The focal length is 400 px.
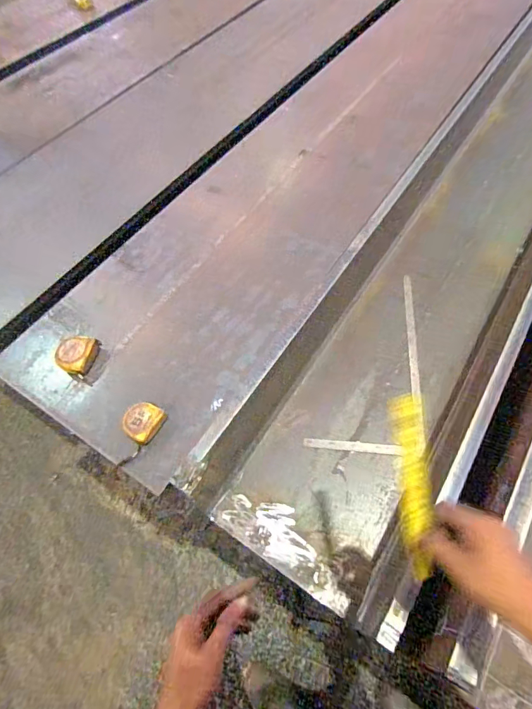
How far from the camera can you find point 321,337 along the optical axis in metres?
0.99

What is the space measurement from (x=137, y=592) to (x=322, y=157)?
1420 mm

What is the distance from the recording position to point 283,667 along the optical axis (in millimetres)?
1118

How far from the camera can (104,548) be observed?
1364mm

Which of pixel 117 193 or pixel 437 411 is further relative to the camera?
pixel 117 193

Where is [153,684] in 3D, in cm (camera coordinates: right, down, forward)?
(-31.6, 92.8, 116.1)

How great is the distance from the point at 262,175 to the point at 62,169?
78.5 cm

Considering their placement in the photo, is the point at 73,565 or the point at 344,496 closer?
the point at 344,496

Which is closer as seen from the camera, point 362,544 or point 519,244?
point 362,544

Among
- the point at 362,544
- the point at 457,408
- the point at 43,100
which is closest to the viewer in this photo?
the point at 362,544

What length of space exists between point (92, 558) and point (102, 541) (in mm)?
55

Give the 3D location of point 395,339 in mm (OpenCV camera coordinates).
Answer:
(320, -38, 988)

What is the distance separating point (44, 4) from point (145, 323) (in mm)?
2086

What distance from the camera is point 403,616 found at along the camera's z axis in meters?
0.53

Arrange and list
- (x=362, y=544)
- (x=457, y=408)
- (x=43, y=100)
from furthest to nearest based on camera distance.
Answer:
(x=43, y=100), (x=457, y=408), (x=362, y=544)

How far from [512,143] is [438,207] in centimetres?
36.8

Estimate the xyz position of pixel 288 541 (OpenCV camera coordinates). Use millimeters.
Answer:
(45, 360, 785)

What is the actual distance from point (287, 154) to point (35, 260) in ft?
3.17

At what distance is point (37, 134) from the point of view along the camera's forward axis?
1.36 metres

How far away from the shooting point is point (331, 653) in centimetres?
114.5

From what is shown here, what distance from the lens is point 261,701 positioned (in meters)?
1.07

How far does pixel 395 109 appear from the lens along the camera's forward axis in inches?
48.47

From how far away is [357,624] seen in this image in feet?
2.28
